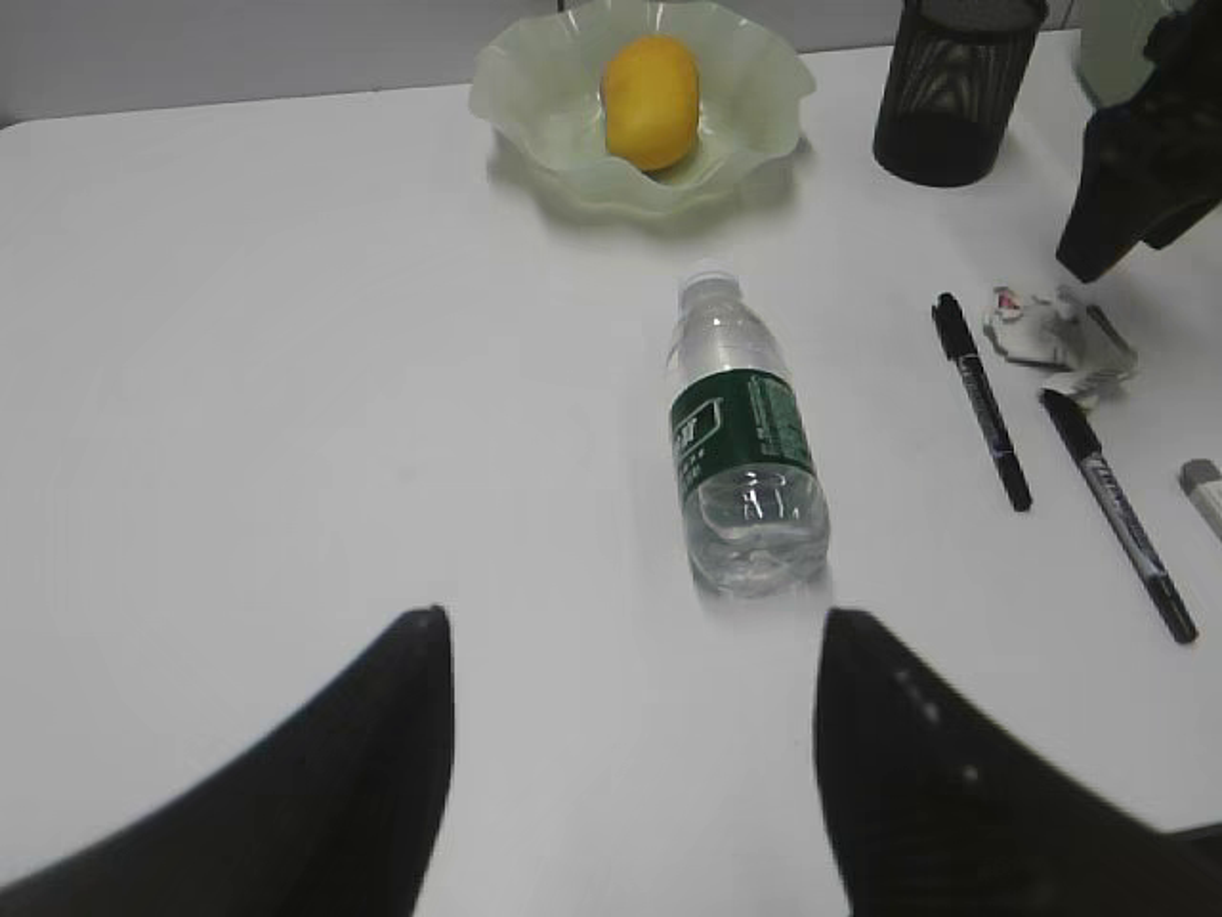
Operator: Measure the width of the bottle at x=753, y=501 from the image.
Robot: I'd put it at 5.5 cm.
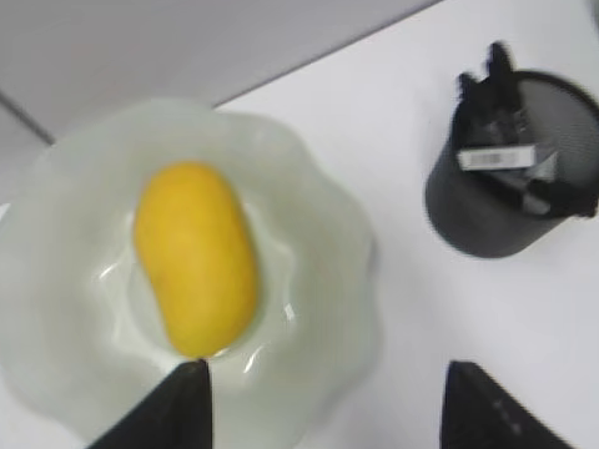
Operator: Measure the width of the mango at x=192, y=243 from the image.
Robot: I'd put it at 6.2 cm.
